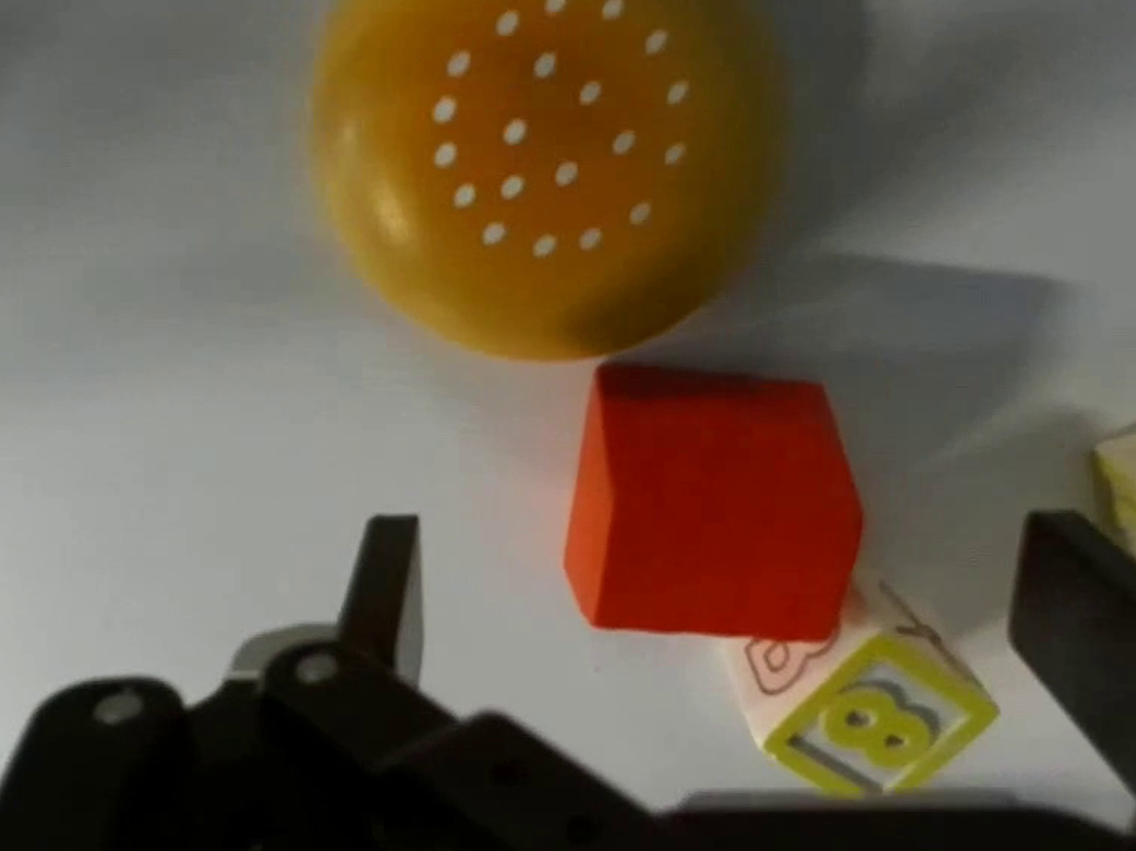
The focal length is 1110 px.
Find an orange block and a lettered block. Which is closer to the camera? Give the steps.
Orange block: pixel (726, 504), depth ≈ 17.2 cm
Lettered block: pixel (871, 723), depth ≈ 19.5 cm
Comparison: 17.2 < 19.5
Answer: orange block
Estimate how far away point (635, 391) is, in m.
0.188
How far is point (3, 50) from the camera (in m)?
0.165
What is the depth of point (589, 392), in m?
0.195
